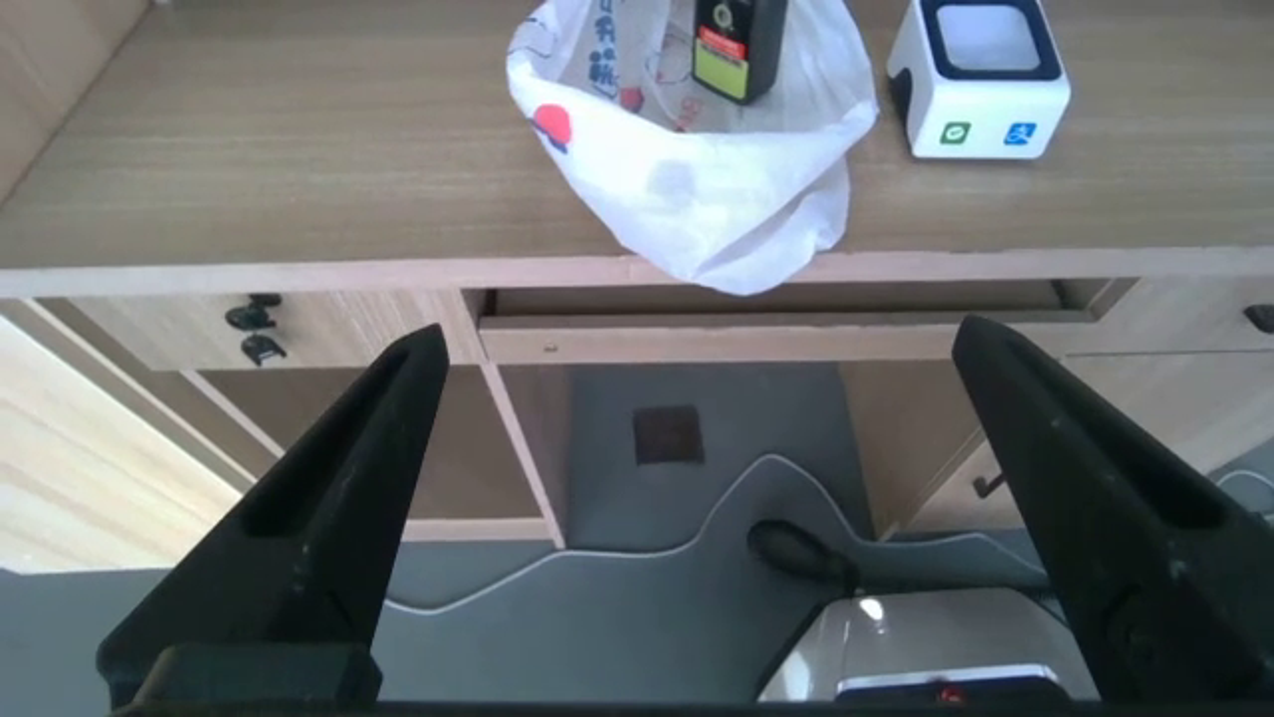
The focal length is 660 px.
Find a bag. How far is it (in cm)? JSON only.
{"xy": [709, 178], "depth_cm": 37.1}
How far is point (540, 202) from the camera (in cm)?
45.6
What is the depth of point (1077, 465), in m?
0.093
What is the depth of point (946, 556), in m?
1.028
